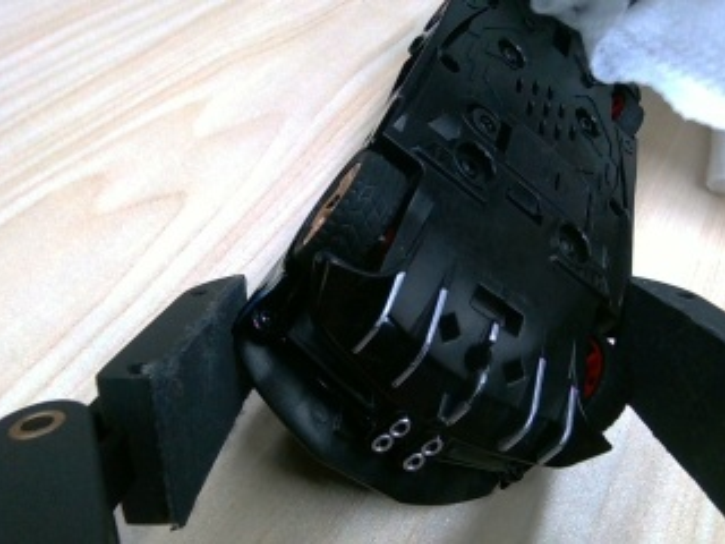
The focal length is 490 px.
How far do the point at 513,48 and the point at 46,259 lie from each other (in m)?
0.124

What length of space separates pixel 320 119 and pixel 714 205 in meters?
0.133

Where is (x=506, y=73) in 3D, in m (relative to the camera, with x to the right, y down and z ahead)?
(0.031, -0.042, 0.102)

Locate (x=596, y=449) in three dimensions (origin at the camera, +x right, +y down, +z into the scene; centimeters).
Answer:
(4.1, 3.1, 8.2)

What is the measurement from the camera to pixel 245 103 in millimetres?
160

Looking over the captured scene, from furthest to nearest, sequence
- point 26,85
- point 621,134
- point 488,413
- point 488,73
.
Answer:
point 26,85
point 621,134
point 488,73
point 488,413

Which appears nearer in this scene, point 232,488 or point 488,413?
point 488,413

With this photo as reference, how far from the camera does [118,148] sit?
0.146 m

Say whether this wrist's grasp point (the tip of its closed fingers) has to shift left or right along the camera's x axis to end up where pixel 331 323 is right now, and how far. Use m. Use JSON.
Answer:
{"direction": "left", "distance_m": 0.020}

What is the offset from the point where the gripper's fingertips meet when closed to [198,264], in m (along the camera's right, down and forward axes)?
(-0.058, -0.010, 0.016)

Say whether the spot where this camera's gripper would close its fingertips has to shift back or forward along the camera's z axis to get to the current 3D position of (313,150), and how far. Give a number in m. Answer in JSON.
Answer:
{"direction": "forward", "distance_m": 0.039}

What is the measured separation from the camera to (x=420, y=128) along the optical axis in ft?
0.280

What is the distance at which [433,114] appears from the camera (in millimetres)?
88

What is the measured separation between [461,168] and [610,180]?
0.042m

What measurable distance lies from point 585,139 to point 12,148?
0.152 meters

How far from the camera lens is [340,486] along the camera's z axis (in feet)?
0.343

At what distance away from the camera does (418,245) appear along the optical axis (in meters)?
0.076

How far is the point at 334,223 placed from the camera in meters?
0.075

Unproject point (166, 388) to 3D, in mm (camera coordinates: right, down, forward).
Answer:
(-25, 15, 65)

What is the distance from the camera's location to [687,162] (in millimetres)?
165

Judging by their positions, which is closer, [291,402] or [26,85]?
[291,402]

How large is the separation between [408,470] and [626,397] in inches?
1.59

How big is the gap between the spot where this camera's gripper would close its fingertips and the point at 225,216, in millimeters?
63

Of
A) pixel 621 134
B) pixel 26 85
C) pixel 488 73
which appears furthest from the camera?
pixel 26 85

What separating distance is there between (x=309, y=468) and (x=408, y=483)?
30 mm

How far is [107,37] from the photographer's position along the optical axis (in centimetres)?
16.9

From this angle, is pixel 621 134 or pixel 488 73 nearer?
pixel 488 73
